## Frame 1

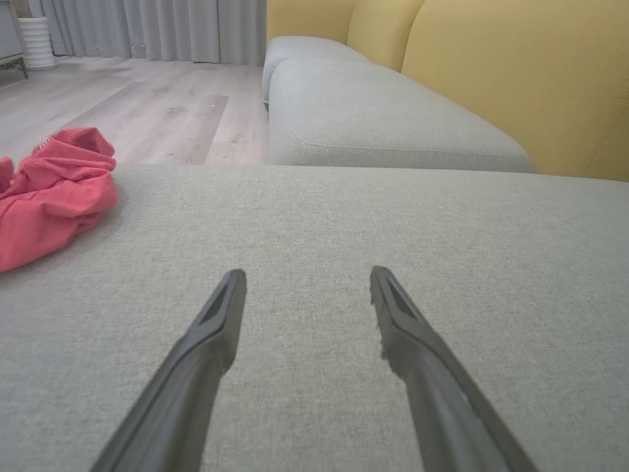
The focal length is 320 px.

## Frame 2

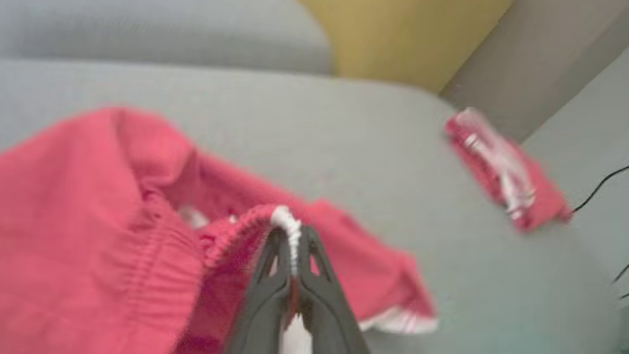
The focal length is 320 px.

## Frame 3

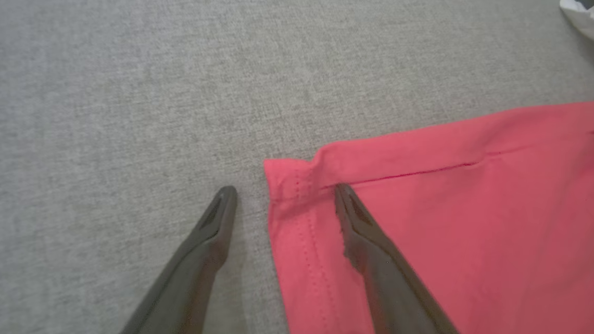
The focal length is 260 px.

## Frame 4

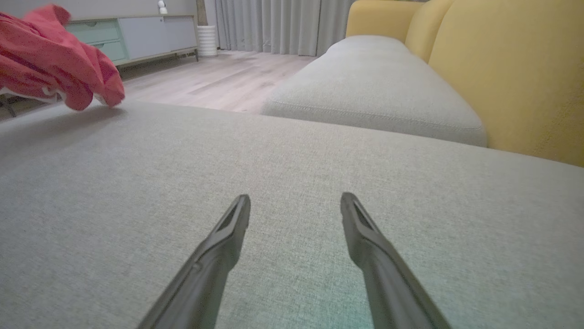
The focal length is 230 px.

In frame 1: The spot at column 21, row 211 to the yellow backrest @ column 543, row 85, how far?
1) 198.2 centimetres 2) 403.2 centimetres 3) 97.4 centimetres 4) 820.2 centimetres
3) 97.4 centimetres
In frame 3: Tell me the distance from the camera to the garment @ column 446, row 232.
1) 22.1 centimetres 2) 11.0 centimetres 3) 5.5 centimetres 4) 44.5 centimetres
2) 11.0 centimetres
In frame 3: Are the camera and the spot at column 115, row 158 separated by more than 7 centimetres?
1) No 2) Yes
2) Yes
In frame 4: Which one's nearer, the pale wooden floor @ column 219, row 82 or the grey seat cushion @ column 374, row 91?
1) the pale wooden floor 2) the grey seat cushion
2) the grey seat cushion
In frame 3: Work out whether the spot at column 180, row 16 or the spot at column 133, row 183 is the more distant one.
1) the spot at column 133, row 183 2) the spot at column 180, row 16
2) the spot at column 180, row 16
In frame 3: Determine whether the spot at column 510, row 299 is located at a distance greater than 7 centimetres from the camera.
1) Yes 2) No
1) Yes
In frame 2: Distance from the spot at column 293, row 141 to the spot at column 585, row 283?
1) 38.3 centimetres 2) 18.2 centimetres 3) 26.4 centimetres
1) 38.3 centimetres
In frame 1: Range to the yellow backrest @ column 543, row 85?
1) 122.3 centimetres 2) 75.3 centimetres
2) 75.3 centimetres
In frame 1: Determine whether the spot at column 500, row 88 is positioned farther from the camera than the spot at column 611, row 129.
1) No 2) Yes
2) Yes
